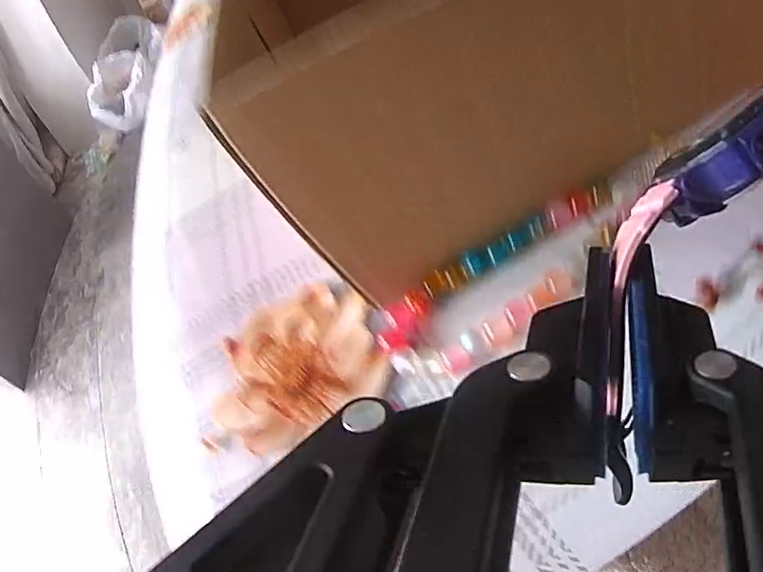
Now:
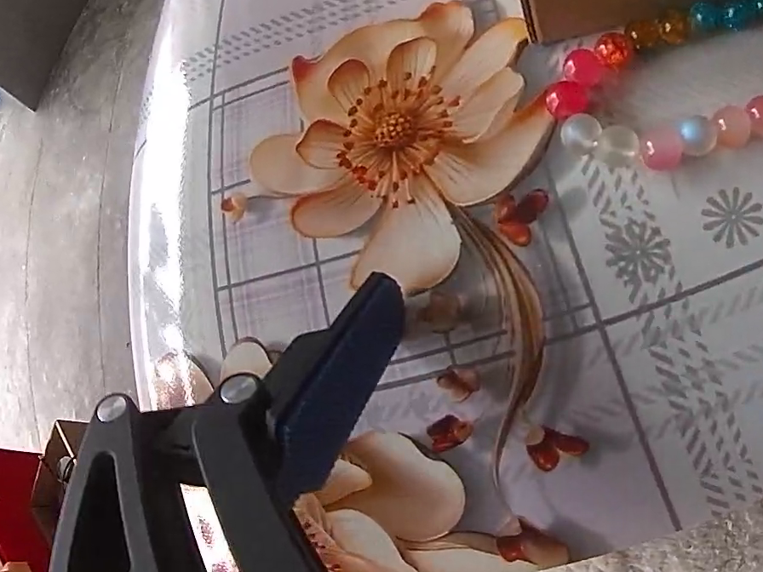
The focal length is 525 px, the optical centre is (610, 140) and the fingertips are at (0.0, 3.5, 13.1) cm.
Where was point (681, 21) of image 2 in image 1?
[456, 270]
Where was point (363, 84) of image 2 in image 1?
[272, 351]
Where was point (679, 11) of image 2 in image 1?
[453, 263]
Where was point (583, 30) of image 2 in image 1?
[396, 293]
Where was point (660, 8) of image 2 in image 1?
[441, 264]
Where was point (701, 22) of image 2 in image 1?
[470, 266]
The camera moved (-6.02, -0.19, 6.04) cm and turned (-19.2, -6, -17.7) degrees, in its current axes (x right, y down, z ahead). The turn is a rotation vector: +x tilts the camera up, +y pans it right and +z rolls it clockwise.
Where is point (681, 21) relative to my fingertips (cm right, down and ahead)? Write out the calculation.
Same point in image 1: (456, 270)
Lens distortion: too large to triangulate
Depth by eye ≈ 13.9 cm
Right of the camera = (x - centre x) × depth / focal length = (681 - 610) × 13.9 / 525 = 1.9 cm
Down from the camera = (y - centre y) × depth / focal length = (21 - 140) × 13.9 / 525 = -3.2 cm
Offset = (right, down, depth) - fingertips = (1.9, -3.2, 13.9) - (0.0, 3.5, 13.1) = (1.9, -6.7, 0.8) cm
Between the fingers? no
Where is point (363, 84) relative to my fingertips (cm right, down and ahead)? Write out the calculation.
Same point in image 1: (272, 351)
Lens distortion: too large to triangulate
Depth by eye ≈ 13.8 cm
Right of the camera ≈ -7.1 cm
Down from the camera ≈ -1.6 cm
Offset = (right, down, depth) - fingertips = (-7.1, -1.6, 13.8) - (0.0, 3.5, 13.1) = (-7.1, -5.1, 0.7) cm
Between the fingers? no
